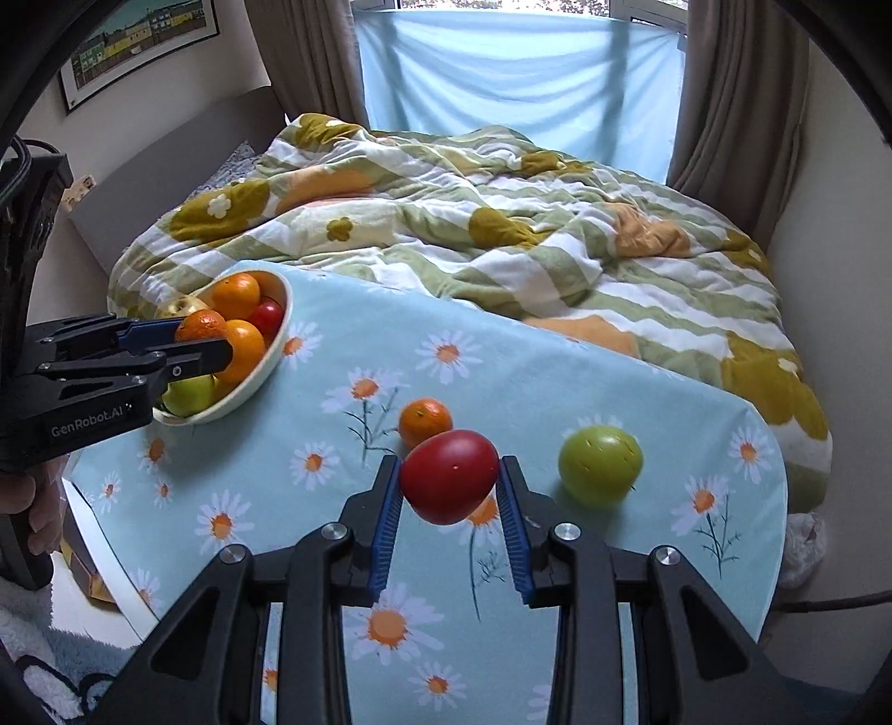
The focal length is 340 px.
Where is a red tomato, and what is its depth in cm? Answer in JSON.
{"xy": [447, 474], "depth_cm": 10.6}
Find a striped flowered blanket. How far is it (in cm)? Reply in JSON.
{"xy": [583, 250], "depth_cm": 57.8}
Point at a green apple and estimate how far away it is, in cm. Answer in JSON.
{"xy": [599, 462], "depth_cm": 18.1}
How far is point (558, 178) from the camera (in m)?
0.817
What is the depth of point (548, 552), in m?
0.075
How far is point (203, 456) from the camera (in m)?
0.251
